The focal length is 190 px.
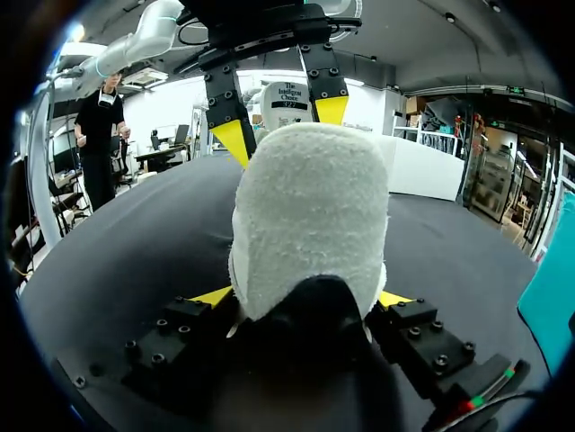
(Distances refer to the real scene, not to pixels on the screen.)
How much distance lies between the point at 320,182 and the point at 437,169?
53.1 cm

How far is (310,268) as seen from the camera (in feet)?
0.221

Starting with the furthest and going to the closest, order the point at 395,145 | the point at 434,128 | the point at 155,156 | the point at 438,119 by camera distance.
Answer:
1. the point at 434,128
2. the point at 438,119
3. the point at 155,156
4. the point at 395,145

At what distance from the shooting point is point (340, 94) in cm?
10.2

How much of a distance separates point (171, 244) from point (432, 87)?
521.6 cm

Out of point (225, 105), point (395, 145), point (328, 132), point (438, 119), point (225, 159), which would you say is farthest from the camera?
point (438, 119)

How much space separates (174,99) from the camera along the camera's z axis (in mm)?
3433

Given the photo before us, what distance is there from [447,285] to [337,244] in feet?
0.568

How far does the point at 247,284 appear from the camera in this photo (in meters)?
0.070

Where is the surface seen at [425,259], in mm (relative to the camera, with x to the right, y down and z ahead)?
(150, 46, 188)

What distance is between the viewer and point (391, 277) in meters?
0.162

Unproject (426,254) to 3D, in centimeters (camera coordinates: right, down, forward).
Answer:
(15.9, 4.1, 19.9)

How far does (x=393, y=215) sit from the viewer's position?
305 mm

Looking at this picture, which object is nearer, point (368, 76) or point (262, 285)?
point (262, 285)

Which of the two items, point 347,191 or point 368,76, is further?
point 368,76

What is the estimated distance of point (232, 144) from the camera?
110 millimetres

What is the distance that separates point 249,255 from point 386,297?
7.6cm

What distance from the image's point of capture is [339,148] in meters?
0.061

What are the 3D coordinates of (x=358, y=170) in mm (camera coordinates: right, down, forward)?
(20, -18, 63)

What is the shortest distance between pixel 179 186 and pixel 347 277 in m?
0.420

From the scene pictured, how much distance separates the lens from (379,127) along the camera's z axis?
13.797 ft

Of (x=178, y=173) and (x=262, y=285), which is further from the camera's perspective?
(x=178, y=173)

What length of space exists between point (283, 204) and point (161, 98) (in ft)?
19.954
